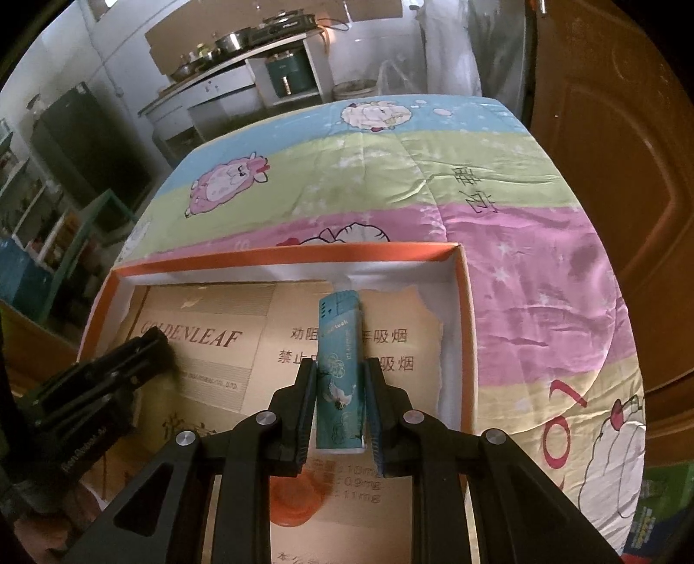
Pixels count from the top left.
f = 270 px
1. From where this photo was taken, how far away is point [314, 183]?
about 21.9 cm
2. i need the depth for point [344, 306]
about 14.1 cm
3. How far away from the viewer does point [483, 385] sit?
about 11.5 cm
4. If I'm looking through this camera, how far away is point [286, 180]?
about 23.3 cm
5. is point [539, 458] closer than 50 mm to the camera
no
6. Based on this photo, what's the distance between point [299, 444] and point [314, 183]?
about 20.6 cm
